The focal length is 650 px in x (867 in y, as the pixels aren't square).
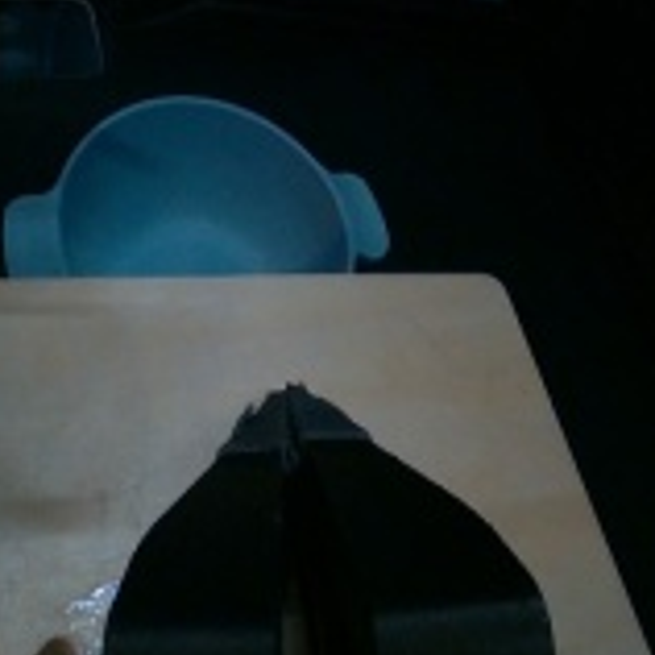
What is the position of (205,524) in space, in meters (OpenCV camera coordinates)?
(-0.017, 0.021, 0.090)

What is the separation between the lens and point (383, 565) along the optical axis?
0.082 m

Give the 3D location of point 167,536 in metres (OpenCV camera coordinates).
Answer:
(-0.022, 0.022, 0.087)

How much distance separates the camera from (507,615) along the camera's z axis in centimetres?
7.5

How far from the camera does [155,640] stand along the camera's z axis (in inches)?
2.77

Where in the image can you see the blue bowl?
[205,192]

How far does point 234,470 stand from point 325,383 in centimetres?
5.6

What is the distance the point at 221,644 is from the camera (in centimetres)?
7.1

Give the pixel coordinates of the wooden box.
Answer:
[55,408]

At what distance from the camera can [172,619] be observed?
72 millimetres

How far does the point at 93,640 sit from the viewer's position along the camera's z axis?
0.377 ft

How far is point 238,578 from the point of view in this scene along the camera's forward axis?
8.0 cm

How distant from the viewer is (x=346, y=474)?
104 mm
